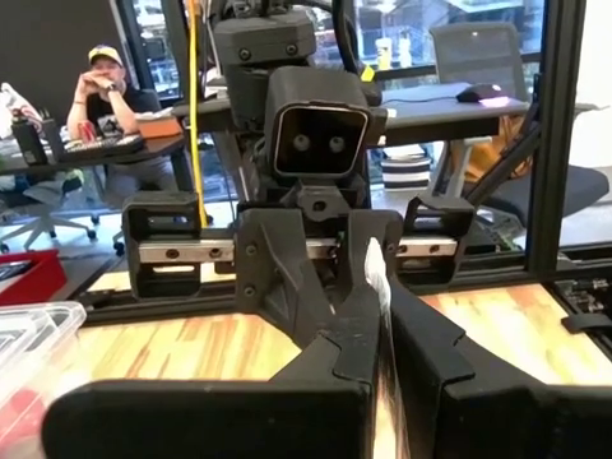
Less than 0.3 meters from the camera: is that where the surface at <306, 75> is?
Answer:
Yes.
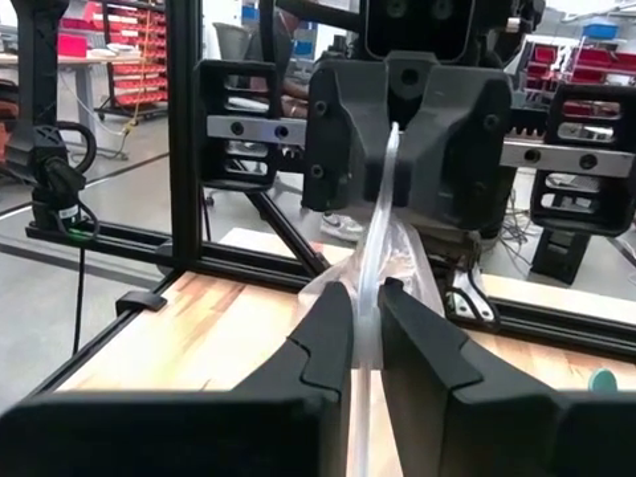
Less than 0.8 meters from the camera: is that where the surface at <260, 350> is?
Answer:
Yes.
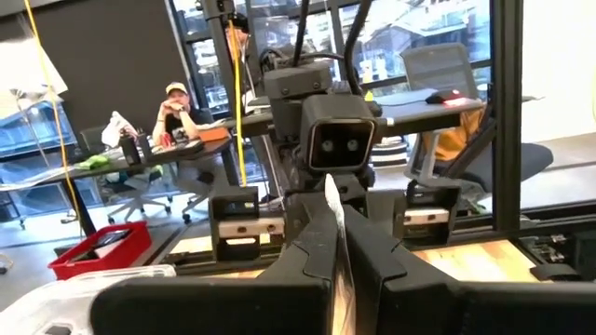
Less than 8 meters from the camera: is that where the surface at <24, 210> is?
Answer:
Yes.
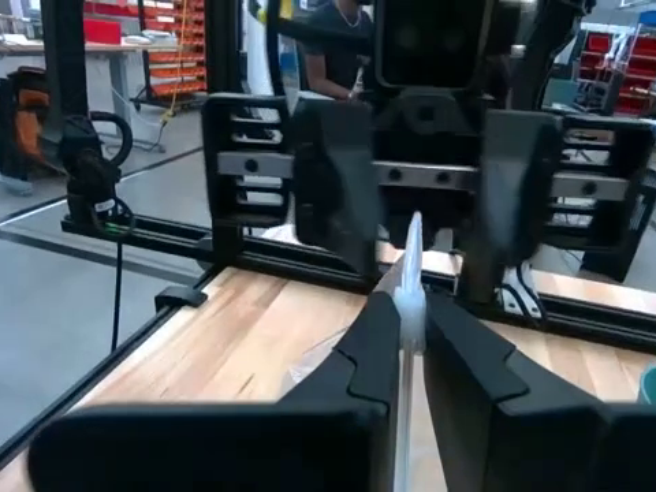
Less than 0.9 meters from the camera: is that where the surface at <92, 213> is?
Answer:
Yes.
